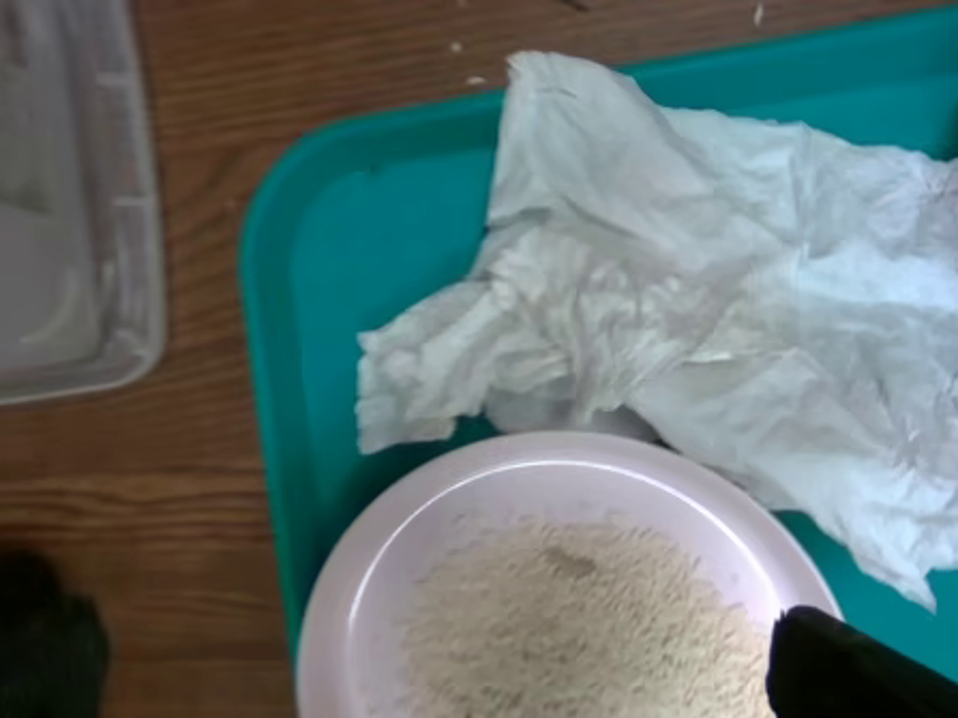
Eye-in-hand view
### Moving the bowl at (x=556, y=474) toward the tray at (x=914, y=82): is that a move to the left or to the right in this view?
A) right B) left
A

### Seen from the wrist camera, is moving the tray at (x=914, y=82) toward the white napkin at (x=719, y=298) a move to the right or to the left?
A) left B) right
A

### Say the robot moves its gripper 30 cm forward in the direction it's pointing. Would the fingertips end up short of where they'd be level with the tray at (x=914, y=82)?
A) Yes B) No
B

